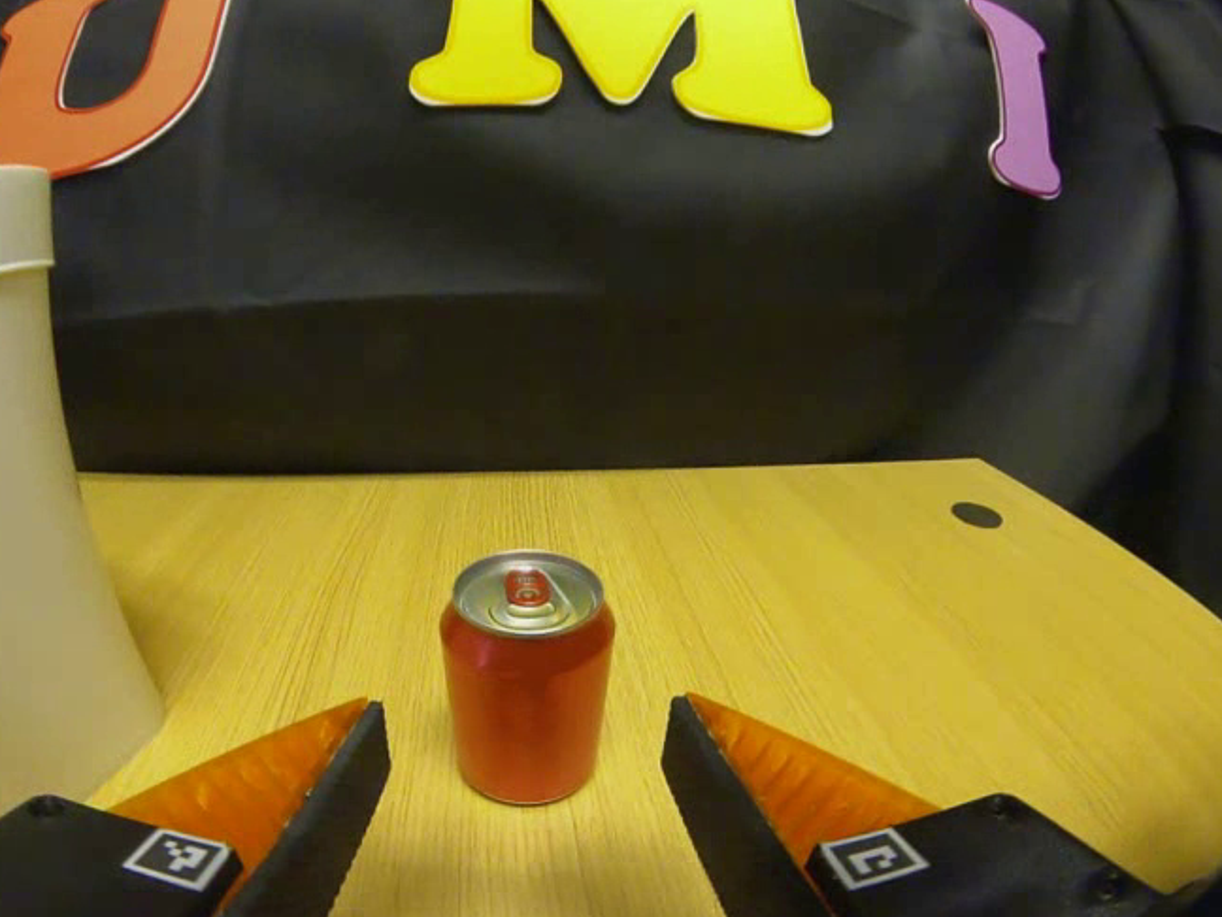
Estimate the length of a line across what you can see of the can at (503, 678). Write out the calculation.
Actual span ~ 5.3 cm
Edges: (445, 678), (608, 678)
Span in pixels = 608 - 445 = 163 px
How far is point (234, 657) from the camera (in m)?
0.286
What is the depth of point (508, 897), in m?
0.168
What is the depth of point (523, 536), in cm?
42.4
